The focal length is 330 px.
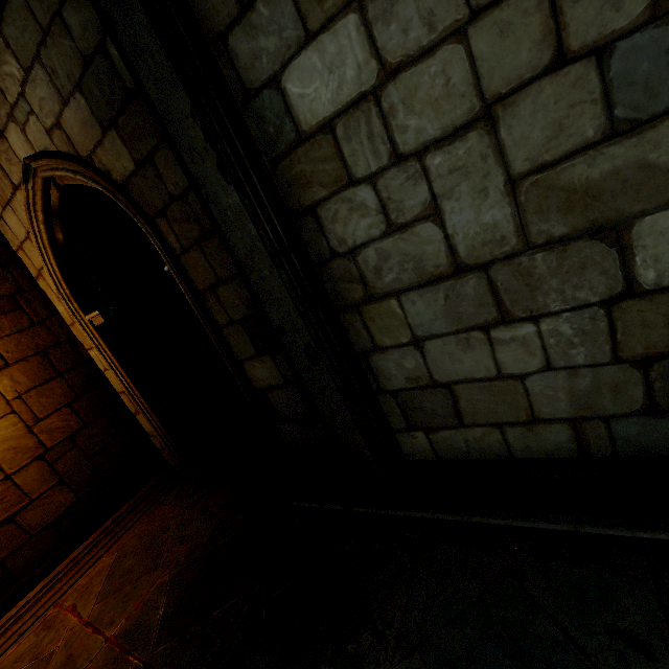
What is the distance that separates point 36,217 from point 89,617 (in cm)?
404

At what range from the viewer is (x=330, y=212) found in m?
2.17

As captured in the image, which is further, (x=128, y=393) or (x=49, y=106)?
(x=128, y=393)

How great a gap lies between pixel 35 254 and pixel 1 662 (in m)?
4.12

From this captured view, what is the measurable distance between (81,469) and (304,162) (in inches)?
180

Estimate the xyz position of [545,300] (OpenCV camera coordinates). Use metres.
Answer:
(1.17, -0.19, 1.86)

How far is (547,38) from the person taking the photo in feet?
4.60

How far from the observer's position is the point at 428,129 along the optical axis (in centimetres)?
174

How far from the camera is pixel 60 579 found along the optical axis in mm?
3711

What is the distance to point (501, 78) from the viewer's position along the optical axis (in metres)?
1.53

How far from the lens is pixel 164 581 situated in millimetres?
3145

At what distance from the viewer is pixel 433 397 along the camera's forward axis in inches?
97.3

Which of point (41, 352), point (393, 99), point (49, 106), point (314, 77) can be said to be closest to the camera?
point (393, 99)

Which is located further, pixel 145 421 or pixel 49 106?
pixel 145 421

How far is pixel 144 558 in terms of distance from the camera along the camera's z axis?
11.8ft

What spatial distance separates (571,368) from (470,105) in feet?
5.04

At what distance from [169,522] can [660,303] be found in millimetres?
4901

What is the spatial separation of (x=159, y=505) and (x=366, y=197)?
4690 millimetres

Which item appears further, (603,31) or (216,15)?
(216,15)

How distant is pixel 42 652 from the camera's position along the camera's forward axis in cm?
301

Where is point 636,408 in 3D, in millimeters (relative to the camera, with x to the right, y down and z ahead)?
(1718, 420, 1905)

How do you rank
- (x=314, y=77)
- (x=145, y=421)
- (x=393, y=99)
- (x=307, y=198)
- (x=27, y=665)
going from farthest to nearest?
(x=145, y=421)
(x=27, y=665)
(x=307, y=198)
(x=314, y=77)
(x=393, y=99)

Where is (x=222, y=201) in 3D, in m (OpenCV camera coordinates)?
(-0.75, -0.89, 2.24)
